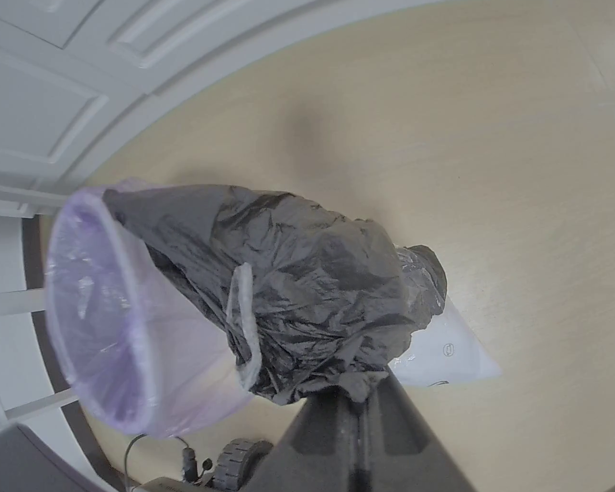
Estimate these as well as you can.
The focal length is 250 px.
Let me check the distance from the surface at (x=451, y=254) to the surface at (x=482, y=204). Use mm. Just the number.
Answer:
81
I need the actual distance from the surface at (x=535, y=339) to the surface at (x=467, y=443), not the on-screen one. Use mm. Just the number.
Answer:
204
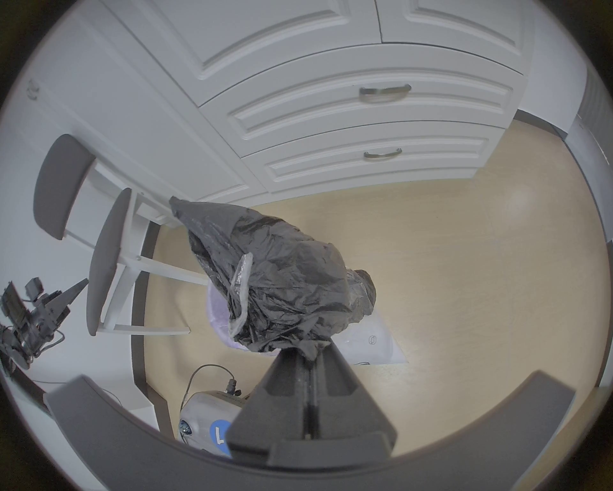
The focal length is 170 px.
Let me check the distance from the surface at (x=441, y=337) to the surface at (x=438, y=315). Use mm. Just the number.
Answer:
63
I need the actual distance from the surface at (x=389, y=132) to the surface at (x=384, y=210), not the on-screen one. Use mm. Just the number.
Answer:
252
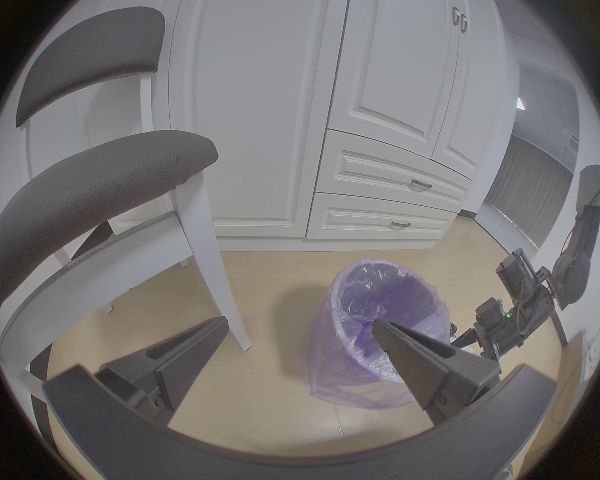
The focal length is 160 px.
Let me check the distance from the surface at (x=404, y=113) to the surface at (x=318, y=125). Use mm. Just the number.
Answer:
267
I need the actual distance from the surface at (x=305, y=100) to the surface at (x=284, y=207), not the on-screen one. Use mm. Just the number.
Answer:
304
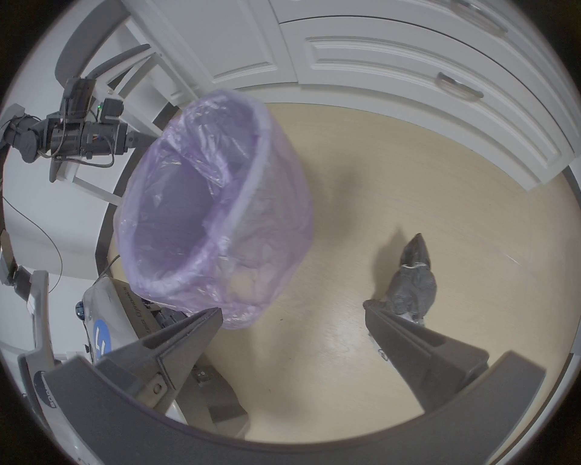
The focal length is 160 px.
Let me check the distance from the surface at (x=269, y=148) to the surface at (x=335, y=102). Use mm. Just the number.
Answer:
448
I need the actual distance from the surface at (x=302, y=106) to the surface at (x=217, y=118), not the on-screen one. Use mm. Just the number.
Answer:
387
